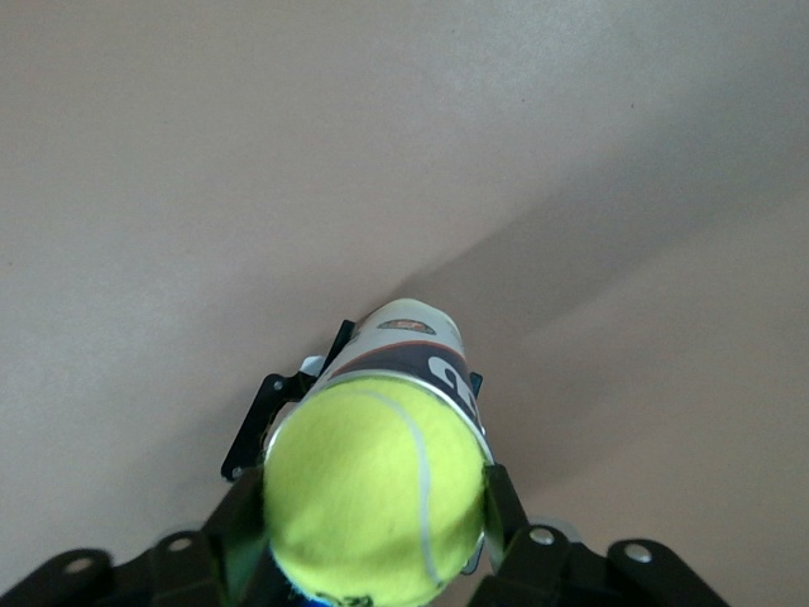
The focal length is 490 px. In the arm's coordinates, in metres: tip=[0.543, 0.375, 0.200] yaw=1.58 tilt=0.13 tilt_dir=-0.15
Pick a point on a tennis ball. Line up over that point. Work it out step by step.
Tennis ball: pixel (376, 487)
Spot straight below the gripper: (375, 483)
Offset right in the image ≈ 0.003 m
Offset up in the image ≈ 0.019 m
Image right, in the arm's axes = (cos(yaw), sin(yaw)) = (cos(1.58), sin(1.58)) = (-0.009, 1.000)
Image up, in the arm's axes = (-sin(yaw), cos(yaw)) = (-1.000, -0.009)
Move = offset right * image right + offset up * image up = 0.003 * (-0.009, 1.000) + 0.019 * (-1.000, -0.009) = (-0.019, 0.003) m
Goal = tip + move = (0.543, 0.375) + (-0.019, 0.003) = (0.524, 0.378) m
Length of the move = sqrt((-0.019)^2 + 0.003^2) = 0.019 m
Already lined up (within 0.02 m)? 0.019 < 0.02, so yes
